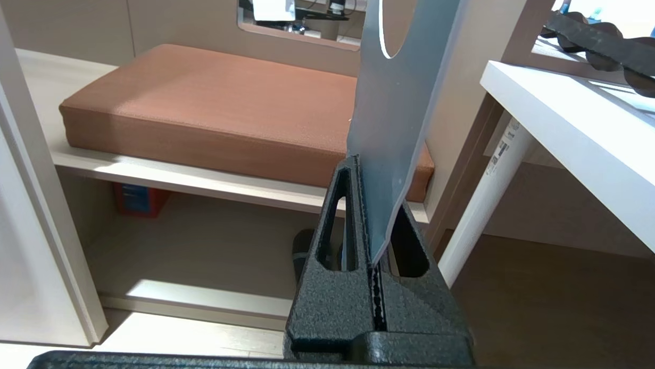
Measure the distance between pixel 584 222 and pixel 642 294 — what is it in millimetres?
291

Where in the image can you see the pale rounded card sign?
[395,95]

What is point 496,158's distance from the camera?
0.466m

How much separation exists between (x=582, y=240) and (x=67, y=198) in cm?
169.4

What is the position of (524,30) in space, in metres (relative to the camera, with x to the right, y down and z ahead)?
(0.254, -0.198, 0.433)

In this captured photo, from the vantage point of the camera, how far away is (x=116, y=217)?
0.940 metres

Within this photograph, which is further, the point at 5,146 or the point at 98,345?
the point at 98,345

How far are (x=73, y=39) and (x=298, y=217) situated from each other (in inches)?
31.18

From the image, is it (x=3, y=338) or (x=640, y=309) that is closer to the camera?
(x=3, y=338)

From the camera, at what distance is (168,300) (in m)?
0.788

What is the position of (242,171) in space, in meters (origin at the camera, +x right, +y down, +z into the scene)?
(-0.157, -0.023, 0.633)

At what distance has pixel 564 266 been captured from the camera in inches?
46.68

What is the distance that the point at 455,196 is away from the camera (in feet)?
1.897

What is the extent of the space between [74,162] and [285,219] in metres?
0.577

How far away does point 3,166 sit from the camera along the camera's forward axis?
0.471 metres

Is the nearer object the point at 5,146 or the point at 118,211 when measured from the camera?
the point at 5,146

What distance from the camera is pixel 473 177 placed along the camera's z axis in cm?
55.7

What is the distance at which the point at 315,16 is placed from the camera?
2.934ft
